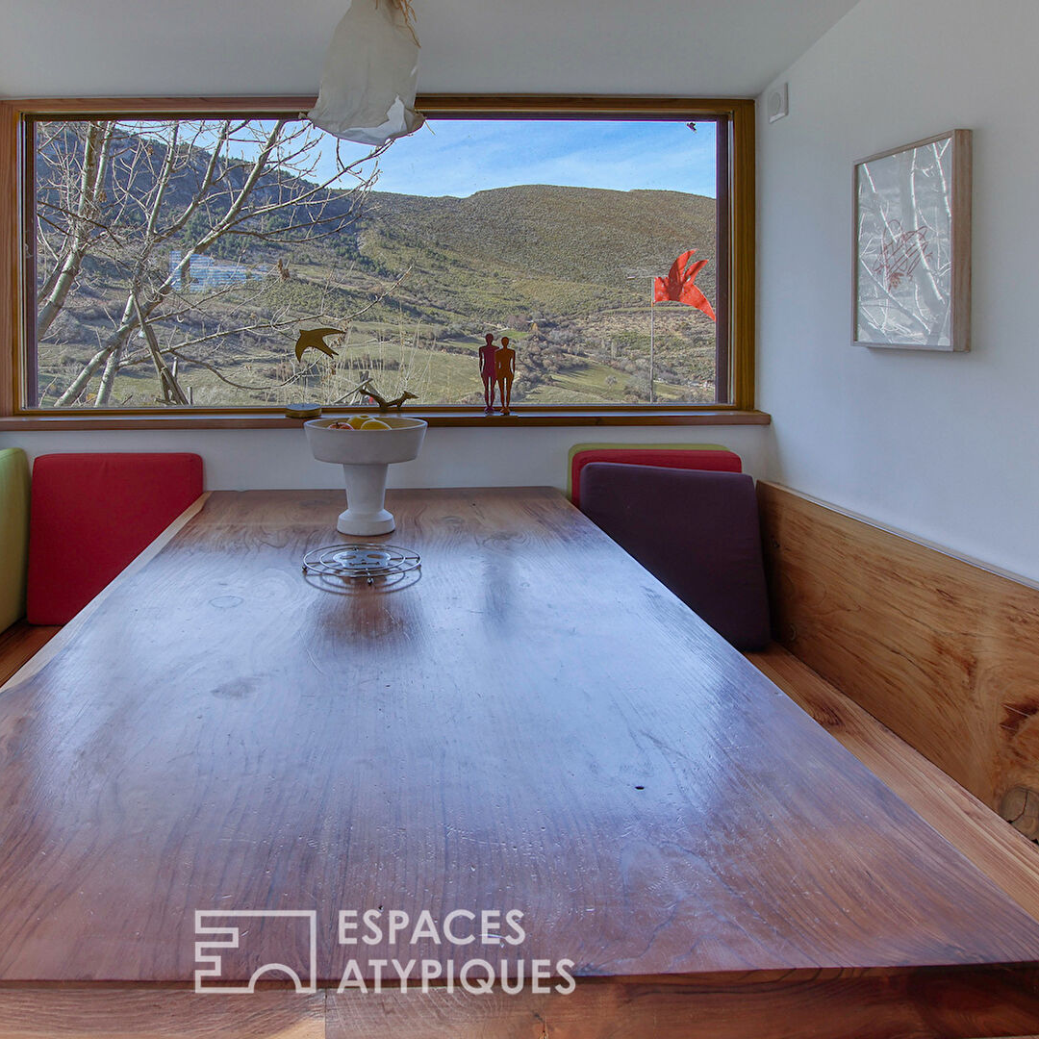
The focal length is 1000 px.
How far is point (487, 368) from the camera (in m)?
2.984
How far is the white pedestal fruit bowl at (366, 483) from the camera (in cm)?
211.7
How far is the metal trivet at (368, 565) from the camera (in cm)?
184.1
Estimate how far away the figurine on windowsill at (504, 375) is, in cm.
298.6
